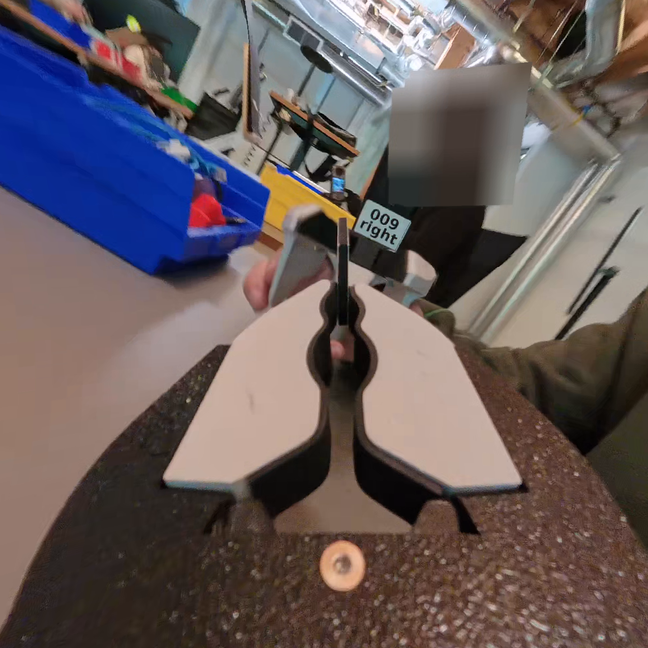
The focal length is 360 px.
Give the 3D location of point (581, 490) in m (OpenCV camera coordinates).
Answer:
(0.044, 0.028, 0.060)

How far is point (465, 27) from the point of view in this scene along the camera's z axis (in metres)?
3.112

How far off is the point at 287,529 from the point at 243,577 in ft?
0.489

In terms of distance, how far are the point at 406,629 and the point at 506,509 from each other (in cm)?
2.6

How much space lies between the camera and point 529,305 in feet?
12.011

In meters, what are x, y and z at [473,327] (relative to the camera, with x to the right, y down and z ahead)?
(1.745, 0.034, 4.110)

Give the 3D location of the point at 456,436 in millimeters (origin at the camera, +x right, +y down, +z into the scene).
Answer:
(26, 22, 70)

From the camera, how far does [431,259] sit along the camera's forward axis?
1.052 meters

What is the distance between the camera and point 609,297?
284.7cm

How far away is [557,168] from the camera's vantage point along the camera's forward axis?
3.678 metres

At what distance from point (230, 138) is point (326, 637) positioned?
1.322 meters

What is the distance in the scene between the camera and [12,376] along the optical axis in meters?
0.179

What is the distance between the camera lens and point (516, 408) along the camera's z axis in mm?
75

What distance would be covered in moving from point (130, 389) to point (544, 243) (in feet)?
14.466

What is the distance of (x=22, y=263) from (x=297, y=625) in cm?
29.7

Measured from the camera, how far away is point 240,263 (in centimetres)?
49.6

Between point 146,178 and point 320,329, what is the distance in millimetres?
268

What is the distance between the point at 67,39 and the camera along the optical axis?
8.361 ft
